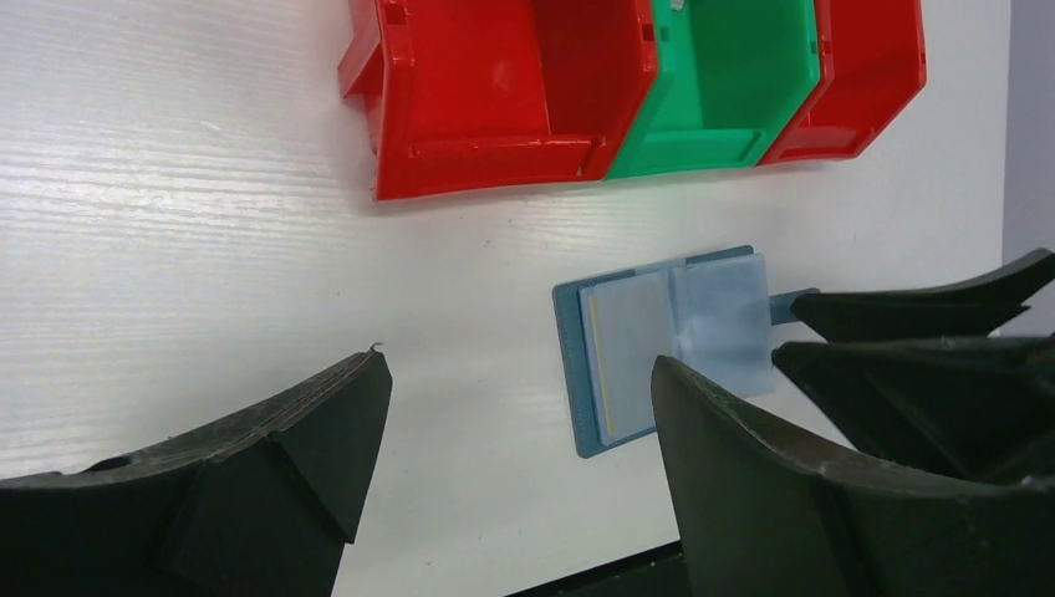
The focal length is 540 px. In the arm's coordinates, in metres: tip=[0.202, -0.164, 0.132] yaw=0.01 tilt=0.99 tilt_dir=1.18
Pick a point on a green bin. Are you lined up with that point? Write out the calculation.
Green bin: pixel (738, 77)
Where the gripper would land if lowered vertically: (394, 337)
Error right in the picture ~ 0.203 m
Error up in the picture ~ 0.155 m
Picture right, in the arm's axes = (cos(yaw), sin(yaw)) = (cos(0.01), sin(0.01)) = (1.000, 0.010)
Picture up, in the arm's axes = (-sin(yaw), cos(yaw)) = (-0.010, 1.000)
Move = error right * picture right + error up * picture up = 0.203 * (1.000, 0.010) + 0.155 * (-0.010, 1.000) = (0.201, 0.157) m
Target = tip + move = (0.202, -0.164) + (0.201, 0.157) = (0.403, -0.007) m
Distance to move = sqrt(0.201**2 + 0.157**2) = 0.255 m
Lined up (within 0.02 m)? 0.255 >= 0.02, so no
